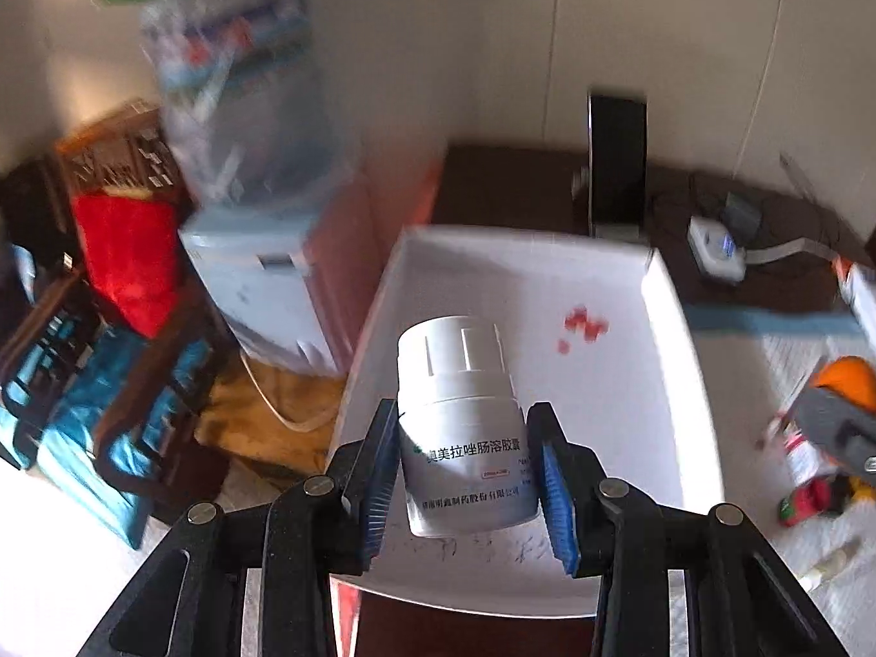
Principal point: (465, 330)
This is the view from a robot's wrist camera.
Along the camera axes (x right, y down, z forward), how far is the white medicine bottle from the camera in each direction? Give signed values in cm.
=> (0.0, 2.8, 9.7)
